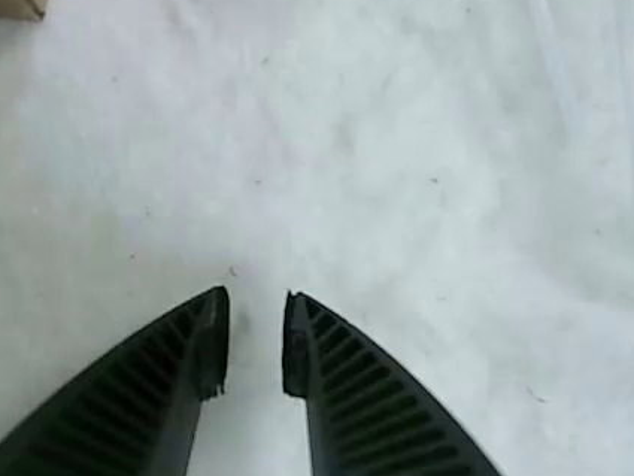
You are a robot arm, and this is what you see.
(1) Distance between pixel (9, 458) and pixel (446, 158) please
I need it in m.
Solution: About 0.145 metres, straight-line.
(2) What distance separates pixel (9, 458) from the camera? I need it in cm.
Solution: Approximately 9.0 centimetres.
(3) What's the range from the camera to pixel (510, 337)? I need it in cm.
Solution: It's 19.9 centimetres away.
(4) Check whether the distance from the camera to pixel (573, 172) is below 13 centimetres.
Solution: No
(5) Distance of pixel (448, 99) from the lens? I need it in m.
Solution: Approximately 0.201 metres.
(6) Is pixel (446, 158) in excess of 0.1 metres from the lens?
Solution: Yes
